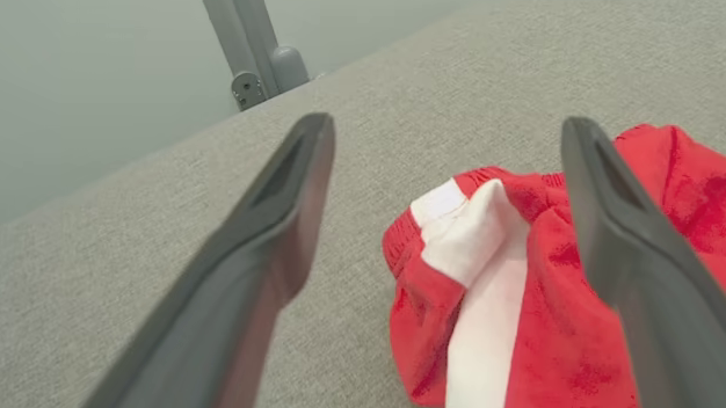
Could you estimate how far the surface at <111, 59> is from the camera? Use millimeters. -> 644 millimeters.
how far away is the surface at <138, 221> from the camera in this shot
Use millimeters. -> 357 millimeters.
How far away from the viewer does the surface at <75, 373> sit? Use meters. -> 0.283 meters.
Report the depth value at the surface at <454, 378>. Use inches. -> 7.2 inches.
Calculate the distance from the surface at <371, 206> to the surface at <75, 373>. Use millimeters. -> 155 millimeters.
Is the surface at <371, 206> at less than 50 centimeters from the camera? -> Yes.
